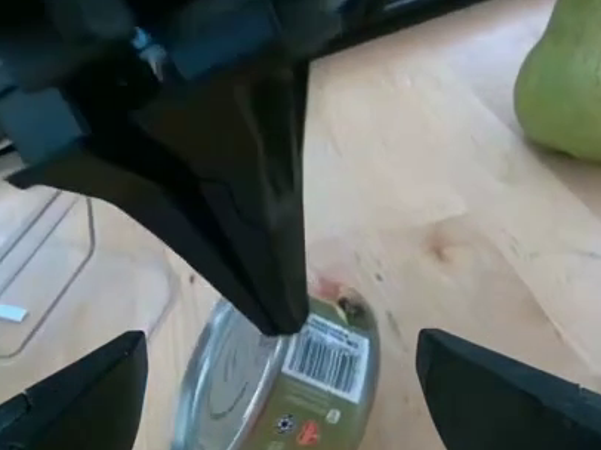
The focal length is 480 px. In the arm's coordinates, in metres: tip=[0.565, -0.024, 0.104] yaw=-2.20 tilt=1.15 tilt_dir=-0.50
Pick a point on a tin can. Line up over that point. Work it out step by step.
Tin can: pixel (279, 391)
Where the gripper would land: (307, 409)
Error right in the picture ≈ -0.007 m
Error up in the picture ≈ 0.003 m
Picture right, in the arm's axes = (cos(yaw), sin(yaw)) = (cos(-2.20), sin(-2.20)) = (-0.589, -0.808)
Picture up, in the arm's axes = (-sin(yaw), cos(yaw)) = (0.808, -0.589)
Move = error right * picture right + error up * picture up = -0.007 * (-0.589, -0.808) + 0.003 * (0.808, -0.589) = (0.007, 0.004) m
Target = tip + move = (0.565, -0.024) + (0.007, 0.004) = (0.572, -0.020) m
Distance to move = sqrt(0.007^2 + 0.004^2) = 0.008 m
Lined up before moving (within 0.02 m)? 0.008 < 0.02, so yes
